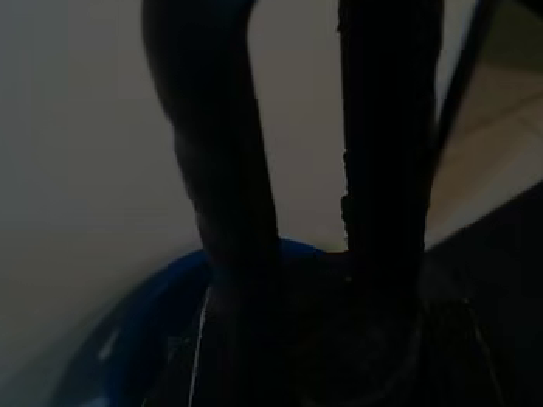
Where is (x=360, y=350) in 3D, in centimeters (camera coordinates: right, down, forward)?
(1.0, 1.7, 7.4)

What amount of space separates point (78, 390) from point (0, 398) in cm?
8.5

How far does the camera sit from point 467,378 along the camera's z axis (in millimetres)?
73

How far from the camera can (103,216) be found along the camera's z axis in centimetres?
50.2

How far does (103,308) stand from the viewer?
581mm

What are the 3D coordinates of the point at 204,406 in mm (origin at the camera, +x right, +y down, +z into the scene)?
(-7, 22, 71)

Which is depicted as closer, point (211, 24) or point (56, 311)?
point (211, 24)

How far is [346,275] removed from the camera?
8.0cm

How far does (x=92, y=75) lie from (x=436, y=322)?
0.37 meters

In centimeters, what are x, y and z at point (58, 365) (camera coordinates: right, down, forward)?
(-20.2, 15.2, 60.2)

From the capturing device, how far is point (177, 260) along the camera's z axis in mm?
582

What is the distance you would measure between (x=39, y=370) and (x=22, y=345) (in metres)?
0.05

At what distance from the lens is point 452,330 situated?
0.08 m

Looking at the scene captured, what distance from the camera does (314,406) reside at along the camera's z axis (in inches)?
2.83

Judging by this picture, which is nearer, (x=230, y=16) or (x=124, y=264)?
(x=230, y=16)

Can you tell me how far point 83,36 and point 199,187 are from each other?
14.17 inches

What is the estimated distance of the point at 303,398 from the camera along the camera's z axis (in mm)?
72

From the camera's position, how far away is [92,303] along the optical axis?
56.7 cm

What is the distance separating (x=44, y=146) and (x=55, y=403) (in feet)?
1.07

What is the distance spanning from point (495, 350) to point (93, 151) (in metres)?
0.41
